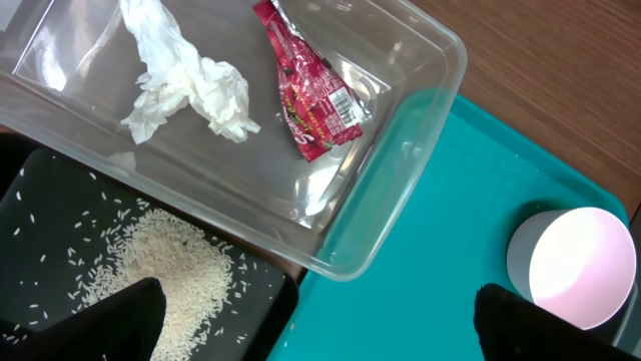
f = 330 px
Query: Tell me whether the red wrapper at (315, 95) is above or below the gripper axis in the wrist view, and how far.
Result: Up by 1.5 cm.
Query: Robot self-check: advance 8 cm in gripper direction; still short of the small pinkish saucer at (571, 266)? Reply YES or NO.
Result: YES.
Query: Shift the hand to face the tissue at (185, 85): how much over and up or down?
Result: Left by 10.2 cm and up by 3.0 cm.
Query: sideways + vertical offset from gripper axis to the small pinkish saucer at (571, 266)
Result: Right by 27.3 cm and down by 16.5 cm.
